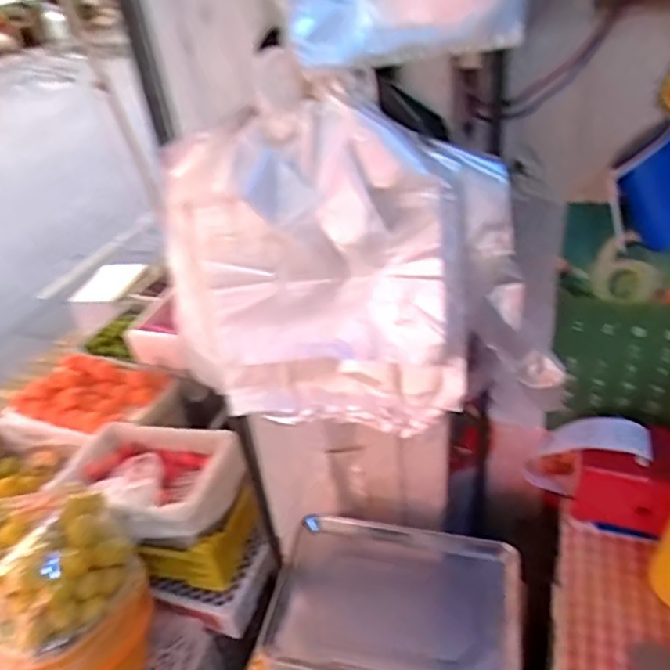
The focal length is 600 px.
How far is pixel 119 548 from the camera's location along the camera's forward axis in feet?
3.746

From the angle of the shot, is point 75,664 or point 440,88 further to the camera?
point 75,664

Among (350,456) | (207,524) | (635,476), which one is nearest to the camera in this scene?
(635,476)

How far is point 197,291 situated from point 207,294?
0.074 feet

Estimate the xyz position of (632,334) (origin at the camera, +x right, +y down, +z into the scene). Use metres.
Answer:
(0.408, -0.001, 0.817)

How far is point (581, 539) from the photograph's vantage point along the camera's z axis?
82.8cm

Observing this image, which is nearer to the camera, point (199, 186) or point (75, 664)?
point (199, 186)

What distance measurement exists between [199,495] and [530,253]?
2.703 ft

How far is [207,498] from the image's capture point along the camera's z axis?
1238 mm

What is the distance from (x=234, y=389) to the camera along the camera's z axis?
75.1 centimetres

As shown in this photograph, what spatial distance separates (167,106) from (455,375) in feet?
1.479

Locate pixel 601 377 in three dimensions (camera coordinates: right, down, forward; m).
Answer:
(0.383, 0.061, 0.856)

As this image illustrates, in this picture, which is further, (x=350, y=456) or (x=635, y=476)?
(x=350, y=456)

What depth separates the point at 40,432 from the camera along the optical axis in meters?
1.702

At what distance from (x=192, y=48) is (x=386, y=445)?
1.974 feet

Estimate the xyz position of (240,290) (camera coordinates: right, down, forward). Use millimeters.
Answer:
(-108, -51, 682)

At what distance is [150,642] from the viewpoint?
1.278 meters

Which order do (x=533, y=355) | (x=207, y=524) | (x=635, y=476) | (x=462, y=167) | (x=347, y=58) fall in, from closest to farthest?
(x=347, y=58)
(x=462, y=167)
(x=533, y=355)
(x=635, y=476)
(x=207, y=524)

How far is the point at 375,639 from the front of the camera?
3.287 feet

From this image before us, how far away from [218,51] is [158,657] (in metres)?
1.167

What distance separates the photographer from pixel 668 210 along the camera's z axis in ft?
2.342

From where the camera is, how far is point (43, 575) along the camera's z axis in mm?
1007

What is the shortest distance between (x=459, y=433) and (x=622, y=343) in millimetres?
293
